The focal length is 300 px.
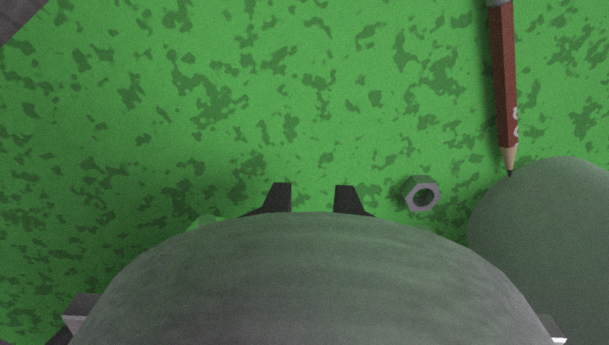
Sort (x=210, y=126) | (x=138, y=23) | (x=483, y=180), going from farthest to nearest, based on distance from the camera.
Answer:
(x=483, y=180) → (x=210, y=126) → (x=138, y=23)

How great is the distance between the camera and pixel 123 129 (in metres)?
0.127

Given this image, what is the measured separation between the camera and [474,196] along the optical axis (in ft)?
0.522

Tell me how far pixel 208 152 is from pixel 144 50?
0.046 m

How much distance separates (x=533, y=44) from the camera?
125mm

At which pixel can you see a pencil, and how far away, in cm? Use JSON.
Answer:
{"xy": [504, 77], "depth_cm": 12.2}

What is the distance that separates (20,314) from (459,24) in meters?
0.266

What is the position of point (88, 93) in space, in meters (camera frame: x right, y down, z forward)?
(-0.085, -0.031, 0.119)

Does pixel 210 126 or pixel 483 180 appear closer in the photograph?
pixel 210 126

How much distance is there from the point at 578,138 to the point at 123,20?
0.205 metres

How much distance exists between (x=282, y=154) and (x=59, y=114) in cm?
9.1

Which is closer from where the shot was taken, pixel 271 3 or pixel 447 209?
pixel 271 3

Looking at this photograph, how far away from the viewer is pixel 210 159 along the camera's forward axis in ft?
0.449

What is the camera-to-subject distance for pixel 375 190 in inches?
5.99

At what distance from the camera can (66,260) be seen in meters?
0.157

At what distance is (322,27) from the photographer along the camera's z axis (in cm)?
11.5

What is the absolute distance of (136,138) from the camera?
0.129m

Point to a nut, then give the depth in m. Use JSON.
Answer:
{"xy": [424, 198], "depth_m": 0.153}

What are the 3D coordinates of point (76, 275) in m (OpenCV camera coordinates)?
(-0.122, 0.055, 0.162)

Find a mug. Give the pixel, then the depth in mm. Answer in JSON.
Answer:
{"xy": [551, 241], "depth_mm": 122}
